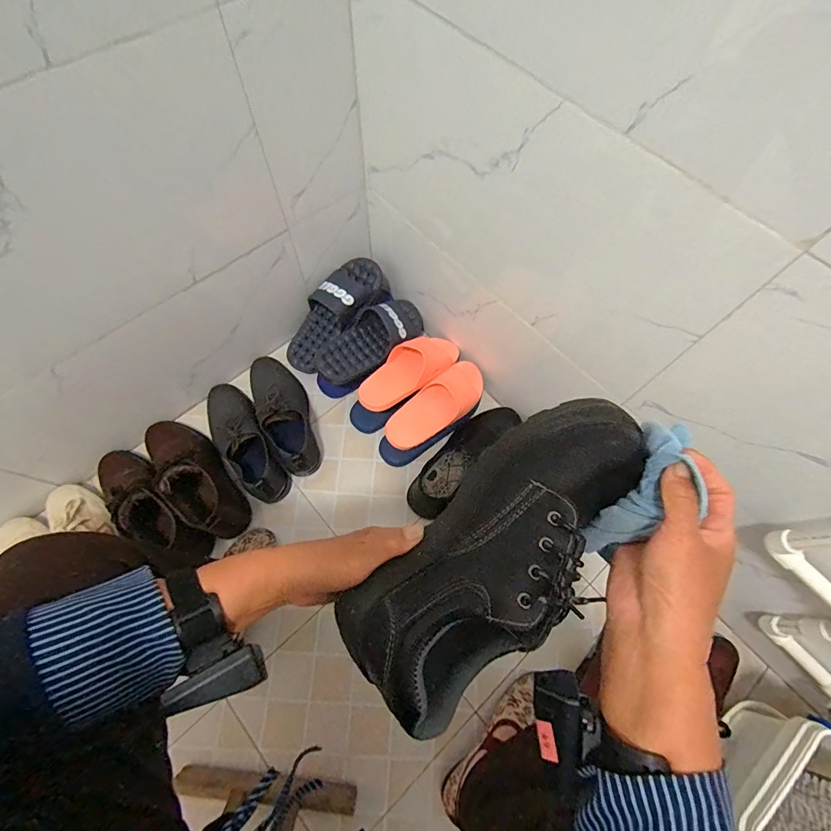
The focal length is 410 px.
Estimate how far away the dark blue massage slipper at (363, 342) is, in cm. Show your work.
Edges: (323, 378), (415, 305)
Real size across the view ≈ 24.1 cm
Size in the image = √((415 − 323)² + (378 − 305)²) = 117 px
Depth = focal length × real size ÷ size in the image = 410 × 24.1 ÷ 117 = 84.5 cm
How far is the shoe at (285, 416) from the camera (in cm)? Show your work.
Edges: (270, 357), (298, 477)
Real size across the view ≈ 24.8 cm
Size in the image = √((298 − 270)² + (477 − 357)²) = 123 px
Depth = focal length × real size ÷ size in the image = 410 × 24.8 ÷ 123 = 82.7 cm
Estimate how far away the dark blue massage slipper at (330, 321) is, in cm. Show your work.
Edges: (378, 265), (287, 360)
Real size across the view ≈ 27.5 cm
Size in the image = √((378 − 287)² + (360 − 265)²) = 132 px
Depth = focal length × real size ÷ size in the image = 410 × 27.5 ÷ 132 = 85.4 cm
